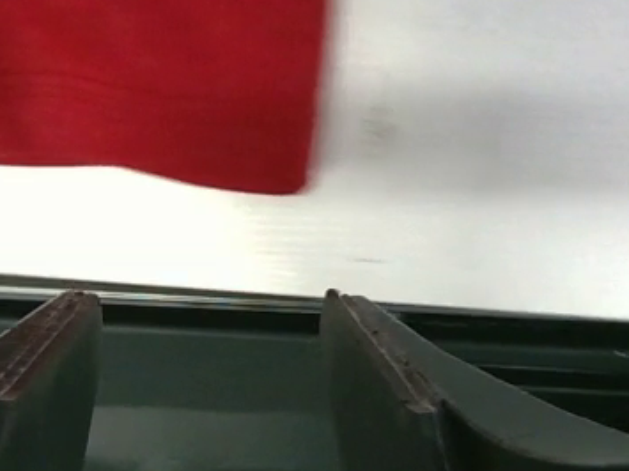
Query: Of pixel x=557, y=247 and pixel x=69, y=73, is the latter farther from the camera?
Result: No
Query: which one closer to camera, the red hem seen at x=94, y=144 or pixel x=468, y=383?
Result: Pixel x=468, y=383
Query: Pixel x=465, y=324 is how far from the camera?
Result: 9.7 inches
